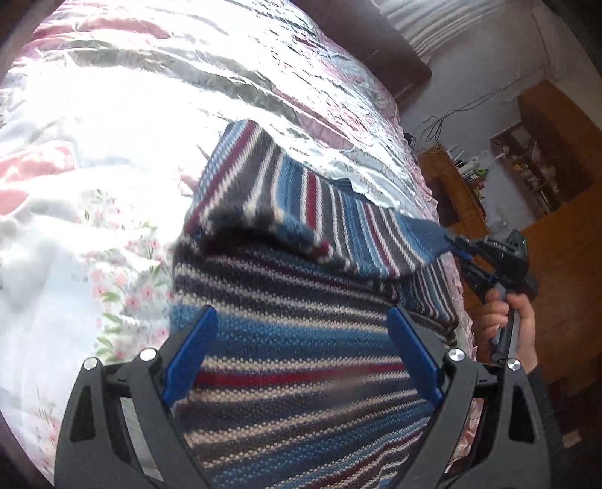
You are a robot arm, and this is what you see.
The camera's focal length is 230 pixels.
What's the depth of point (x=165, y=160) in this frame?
17.3 cm
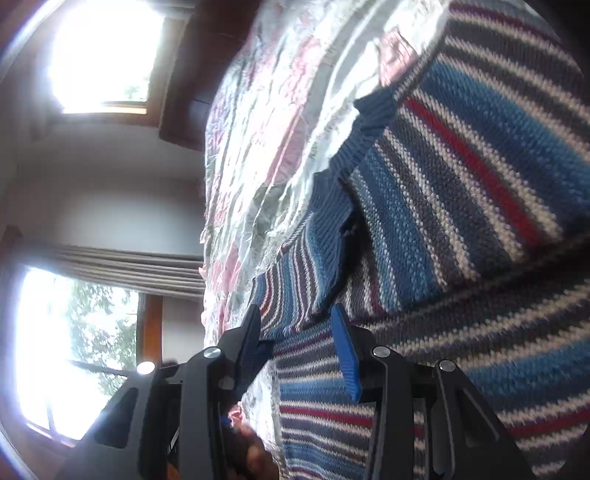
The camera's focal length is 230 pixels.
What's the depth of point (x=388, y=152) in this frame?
16.8 cm
